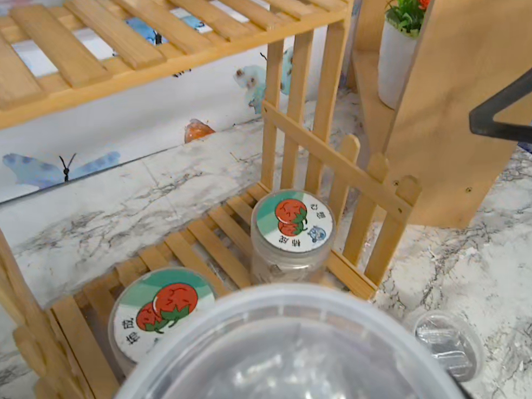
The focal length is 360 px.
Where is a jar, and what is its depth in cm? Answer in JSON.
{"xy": [293, 220], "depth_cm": 35.6}
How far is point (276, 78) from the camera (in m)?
0.400
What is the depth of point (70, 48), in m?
0.200
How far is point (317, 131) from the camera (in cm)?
38.5
